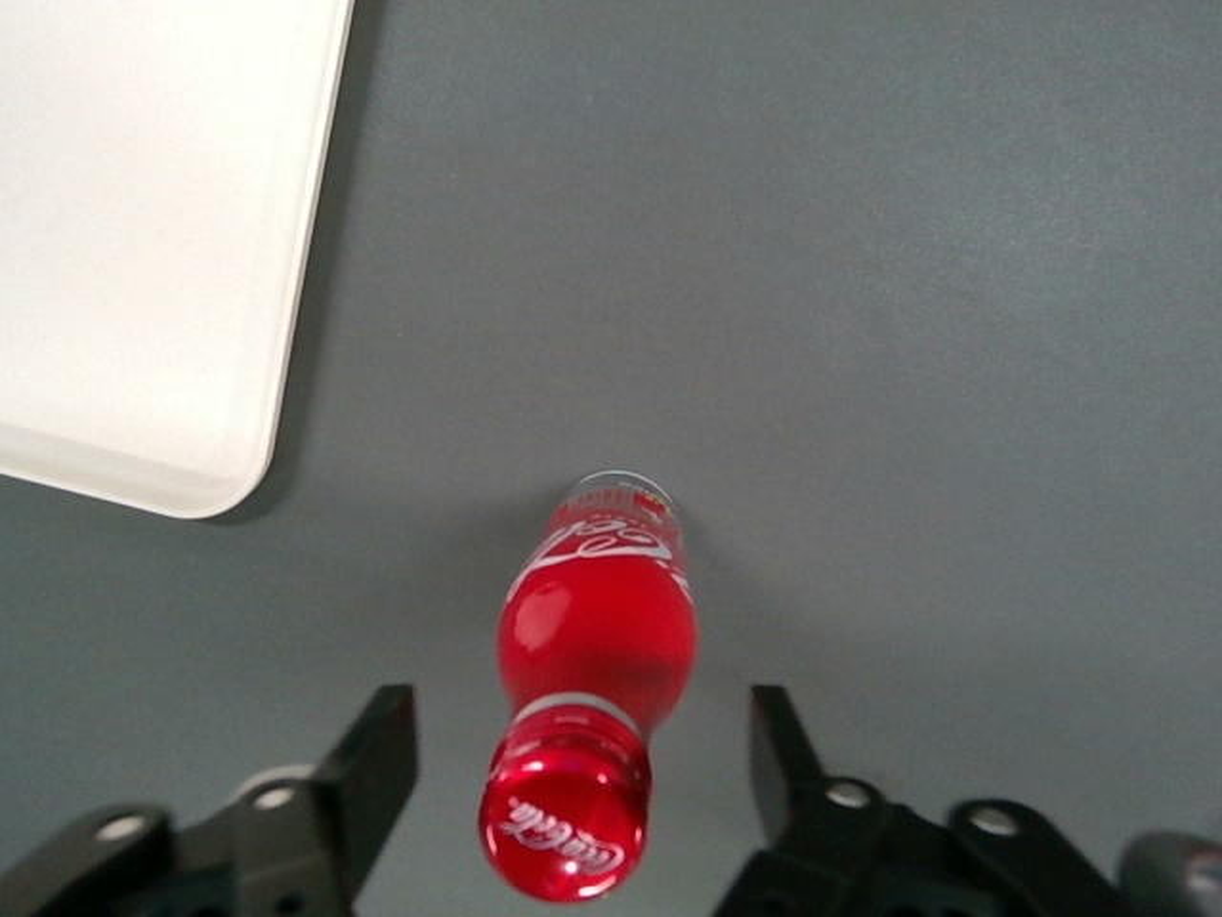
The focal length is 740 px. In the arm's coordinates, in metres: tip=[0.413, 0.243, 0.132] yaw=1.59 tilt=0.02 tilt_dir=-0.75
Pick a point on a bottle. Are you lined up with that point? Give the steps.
Bottle: at (594, 652)
Going straight down, the gripper lands at: (573, 712)
Offset right in the picture ~ 0.004 m
Offset up in the picture ~ 0.008 m
Picture right, in the arm's axes = (cos(yaw), sin(yaw)) = (cos(1.59), sin(1.59)) = (-0.019, 1.000)
Picture up, in the arm's axes = (-sin(yaw), cos(yaw)) = (-1.000, -0.019)
Move = offset right * picture right + offset up * picture up = 0.004 * (-0.019, 1.000) + 0.008 * (-1.000, -0.019) = (-0.008, 0.004) m
New position = tip + move = (0.413, 0.243) + (-0.008, 0.004) = (0.405, 0.247) m
Distance to move = sqrt((-0.008)**2 + 0.004**2) = 0.009 m
Lined up (within 0.02 m)? 0.009 < 0.02, so yes
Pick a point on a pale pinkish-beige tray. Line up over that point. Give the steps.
Pale pinkish-beige tray: at (155, 230)
Going straight down, the gripper lands at: (573, 712)
Offset right in the picture ~ -0.169 m
Offset up in the picture ~ 0.126 m
Picture right, in the arm's axes = (cos(yaw), sin(yaw)) = (cos(1.59), sin(1.59)) = (-0.019, 1.000)
Picture up, in the arm's axes = (-sin(yaw), cos(yaw)) = (-1.000, -0.019)
Move = offset right * picture right + offset up * picture up = -0.169 * (-0.019, 1.000) + 0.126 * (-1.000, -0.019) = (-0.123, -0.171) m
New position = tip + move = (0.413, 0.243) + (-0.123, -0.171) = (0.290, 0.072) m
Distance to move = sqrt((-0.123)**2 + (-0.171)**2) = 0.211 m
Lined up already (within 0.02 m)? 0.211 >= 0.02, so no
